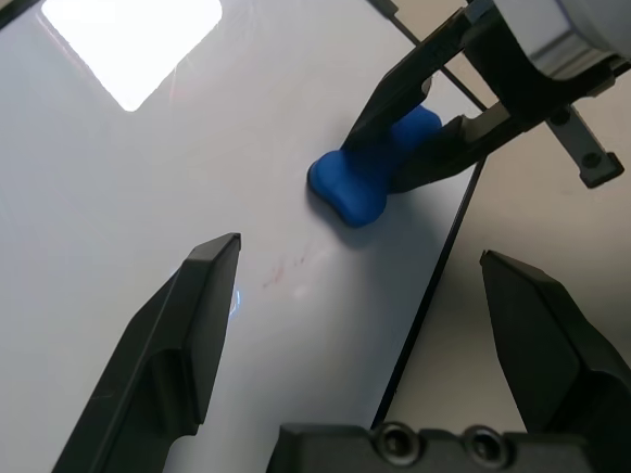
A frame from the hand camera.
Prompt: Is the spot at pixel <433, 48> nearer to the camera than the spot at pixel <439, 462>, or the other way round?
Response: The spot at pixel <439, 462>

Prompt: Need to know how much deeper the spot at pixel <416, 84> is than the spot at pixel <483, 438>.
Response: 13.2 cm

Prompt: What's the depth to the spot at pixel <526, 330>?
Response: 9.8 cm

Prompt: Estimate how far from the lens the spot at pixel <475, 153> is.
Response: 20.3 cm

